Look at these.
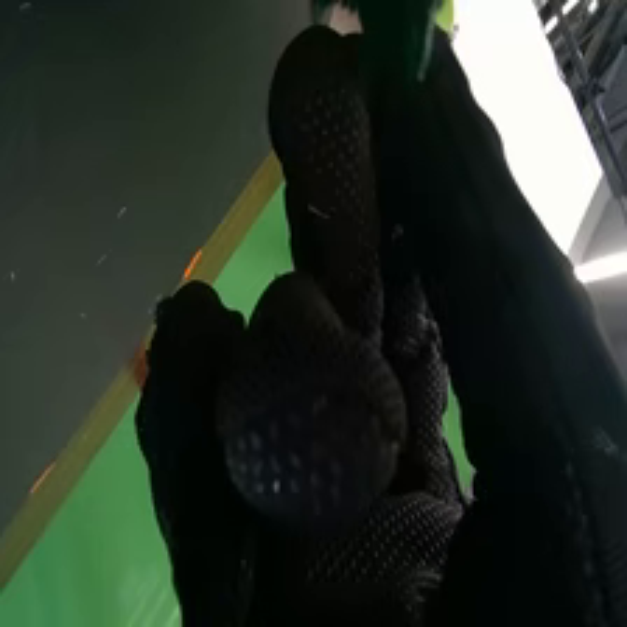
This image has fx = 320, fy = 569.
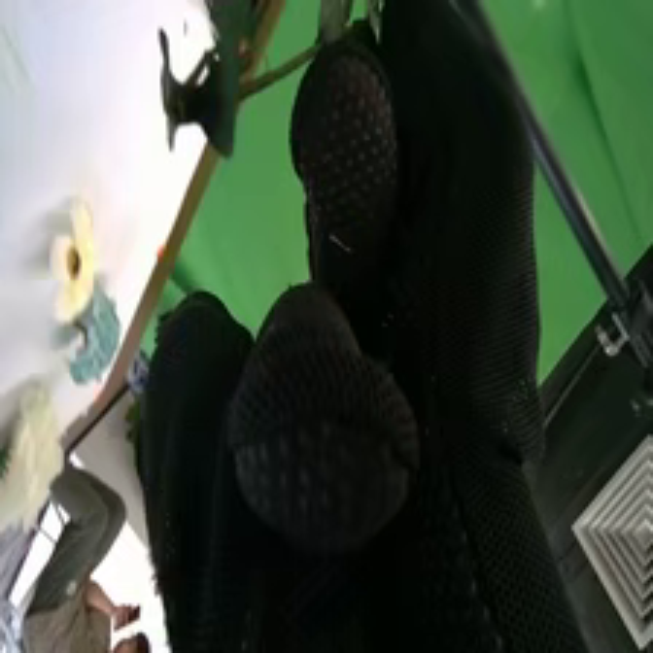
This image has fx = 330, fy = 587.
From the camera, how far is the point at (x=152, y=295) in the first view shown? Approximately 25.4 centimetres
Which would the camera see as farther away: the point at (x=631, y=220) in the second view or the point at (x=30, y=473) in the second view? The point at (x=631, y=220) in the second view
